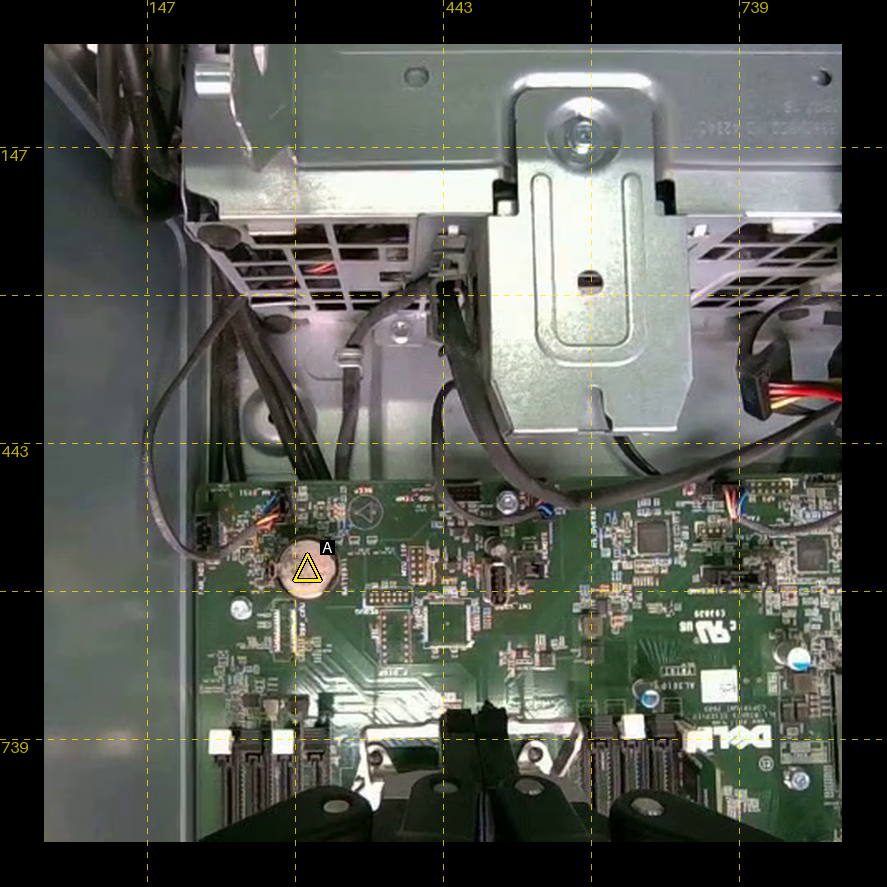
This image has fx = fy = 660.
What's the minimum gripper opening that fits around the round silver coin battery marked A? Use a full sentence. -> For the round silver coin battery marked A, the width is 22 mm.
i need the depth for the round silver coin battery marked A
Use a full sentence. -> The camera sees the round silver coin battery marked A at a depth of 226 mm.
